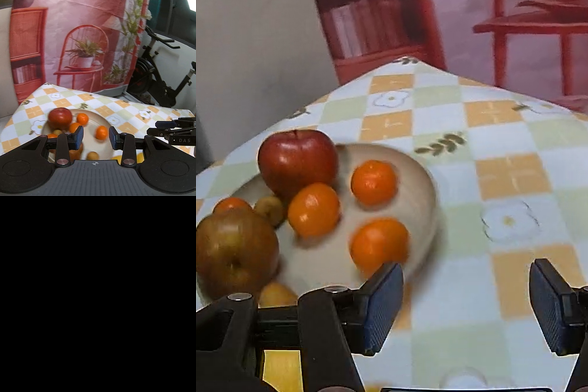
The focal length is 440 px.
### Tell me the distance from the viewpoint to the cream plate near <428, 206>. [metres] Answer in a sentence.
The camera sees the cream plate near <428, 206> at a depth of 0.311 metres.

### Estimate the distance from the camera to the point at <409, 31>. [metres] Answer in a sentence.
The distance between the lens and the point at <409, 31> is 0.748 metres.

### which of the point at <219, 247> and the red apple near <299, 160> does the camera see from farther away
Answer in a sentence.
Comparing how far the point at <219, 247> and the red apple near <299, 160> are from the camera, the farther is the red apple near <299, 160>.

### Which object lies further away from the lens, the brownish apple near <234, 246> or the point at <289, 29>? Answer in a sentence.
Checking the brownish apple near <234, 246> against the point at <289, 29>, the farther from the camera turns out to be the point at <289, 29>.

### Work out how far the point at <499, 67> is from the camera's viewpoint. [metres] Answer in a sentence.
Seen from the camera, the point at <499, 67> lies at a depth of 0.785 metres.

